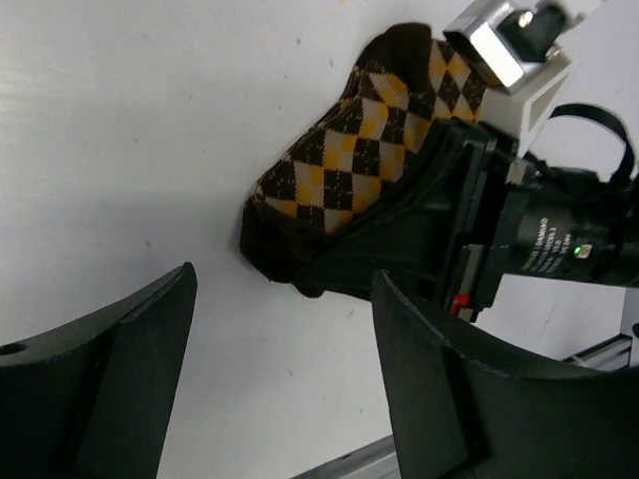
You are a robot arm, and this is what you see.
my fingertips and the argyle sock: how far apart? 18.9 centimeters
